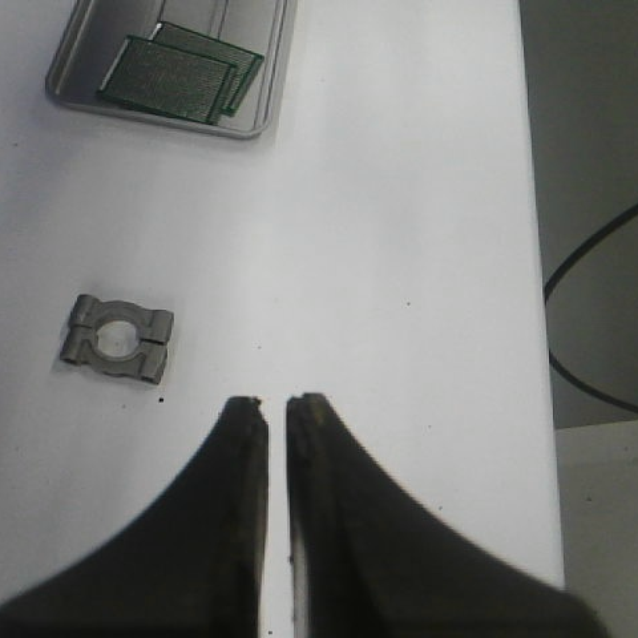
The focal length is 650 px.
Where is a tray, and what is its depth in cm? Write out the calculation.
Location: (255, 25)
Edges: (63, 34), (283, 72)
Apparent span = sqrt((283 - 63)**2 + (72 - 34)**2) = 223 px
Actual span ~ 15.2 cm
Depth = focal length * actual span / apparent span = 650 * 15.2 / 223 = 44.3 cm
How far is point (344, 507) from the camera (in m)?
0.08
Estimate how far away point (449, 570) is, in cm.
6.3
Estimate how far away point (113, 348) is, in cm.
34.9
